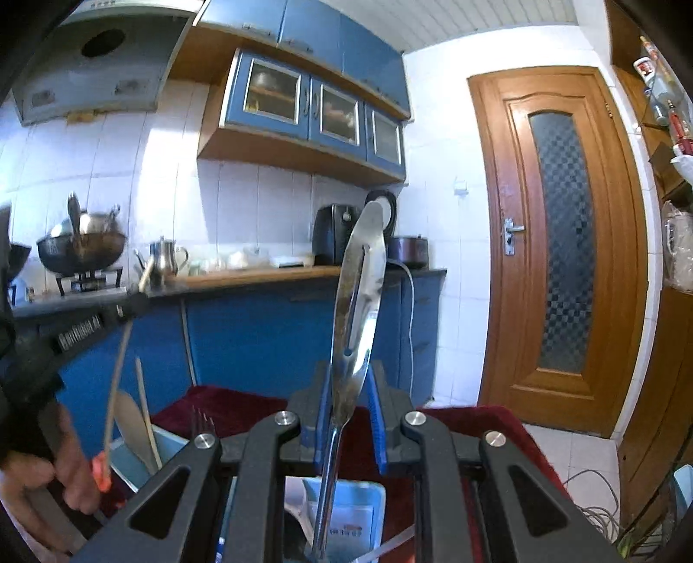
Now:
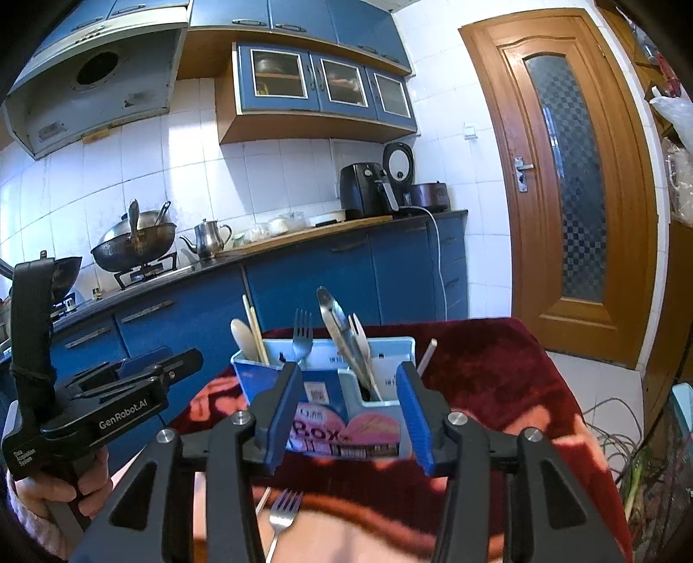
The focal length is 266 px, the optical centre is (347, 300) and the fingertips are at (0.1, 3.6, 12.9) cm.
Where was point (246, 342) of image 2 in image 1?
[133, 432]
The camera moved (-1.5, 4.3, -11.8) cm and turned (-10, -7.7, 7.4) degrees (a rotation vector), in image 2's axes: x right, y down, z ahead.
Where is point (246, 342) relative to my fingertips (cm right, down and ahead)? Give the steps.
Same point in image 1: (133, 432)
Lens distortion: too large to triangulate
Estimated depth ≈ 29.1 cm
Right of the camera ≈ -11.7 cm
Down from the camera ≈ 4.9 cm
From the fingertips = (right, down, depth) - fingertips = (-11.7, 4.9, 29.1) - (0.1, 3.6, 12.9) = (-11.8, 1.3, 16.2) cm
Between the fingers? no
